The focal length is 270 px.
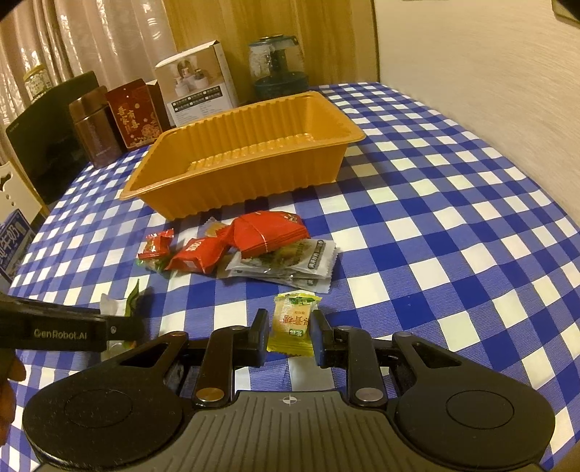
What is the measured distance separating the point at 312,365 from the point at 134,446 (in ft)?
0.475

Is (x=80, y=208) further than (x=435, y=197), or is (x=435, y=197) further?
(x=80, y=208)

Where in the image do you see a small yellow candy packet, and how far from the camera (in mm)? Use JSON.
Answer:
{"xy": [292, 323], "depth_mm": 136}

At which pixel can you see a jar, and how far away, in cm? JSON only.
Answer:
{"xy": [276, 69], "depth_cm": 46.9}

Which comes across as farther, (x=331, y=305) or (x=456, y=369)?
(x=331, y=305)

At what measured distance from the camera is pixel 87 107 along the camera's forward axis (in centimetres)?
42.9

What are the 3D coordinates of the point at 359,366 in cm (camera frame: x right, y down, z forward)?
(1.9, 3.2, 6.9)

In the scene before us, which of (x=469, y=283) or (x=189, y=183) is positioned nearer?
(x=469, y=283)

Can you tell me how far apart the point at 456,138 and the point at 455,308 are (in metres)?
0.319

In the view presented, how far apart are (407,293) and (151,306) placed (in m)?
0.224

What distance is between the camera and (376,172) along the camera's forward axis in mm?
310

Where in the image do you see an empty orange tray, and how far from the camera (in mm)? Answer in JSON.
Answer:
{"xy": [254, 171], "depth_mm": 268}

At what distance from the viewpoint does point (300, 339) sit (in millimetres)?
133

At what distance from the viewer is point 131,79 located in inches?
43.04

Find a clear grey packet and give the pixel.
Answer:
[290,261]

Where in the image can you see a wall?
(489, 62)

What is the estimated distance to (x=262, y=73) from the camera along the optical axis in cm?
47.8

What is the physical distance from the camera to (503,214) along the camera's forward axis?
0.226m

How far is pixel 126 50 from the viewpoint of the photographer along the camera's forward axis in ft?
3.149

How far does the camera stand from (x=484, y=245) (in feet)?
0.674

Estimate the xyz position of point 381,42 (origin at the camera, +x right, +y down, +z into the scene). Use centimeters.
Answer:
(23.9, -54.3, 52.1)

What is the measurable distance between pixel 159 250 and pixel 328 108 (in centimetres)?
27.0
